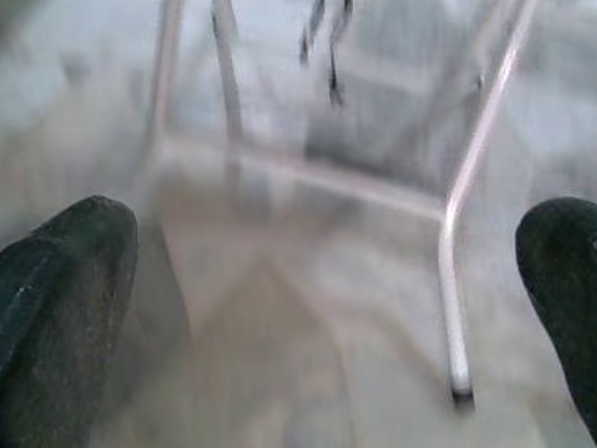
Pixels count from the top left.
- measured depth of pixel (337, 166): 37.7 in.
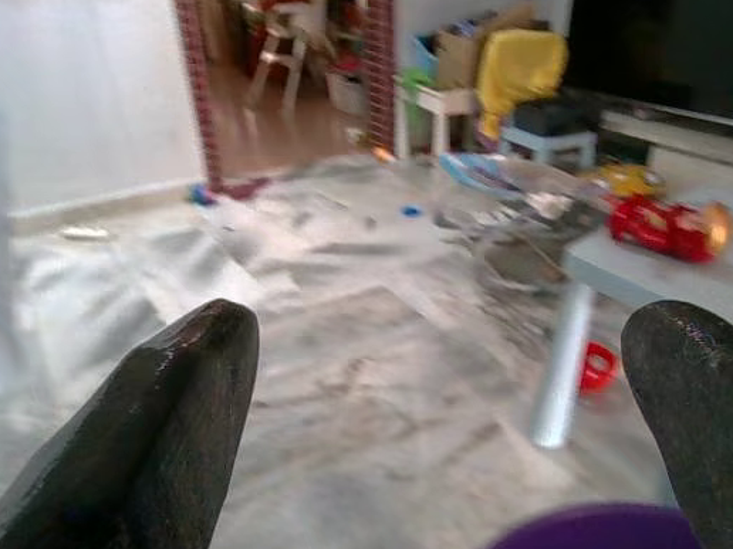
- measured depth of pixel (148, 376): 2.8 in.
